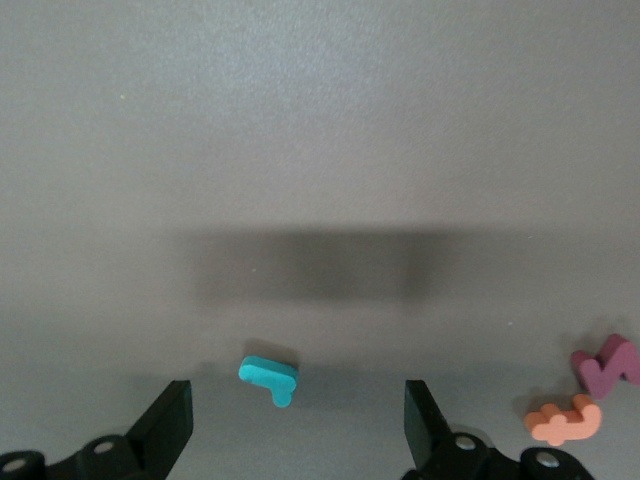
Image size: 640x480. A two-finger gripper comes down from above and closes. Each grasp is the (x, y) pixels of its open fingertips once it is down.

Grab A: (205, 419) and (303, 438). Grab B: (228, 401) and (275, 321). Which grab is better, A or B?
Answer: B

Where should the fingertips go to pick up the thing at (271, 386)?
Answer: [[217, 364], [318, 388]]

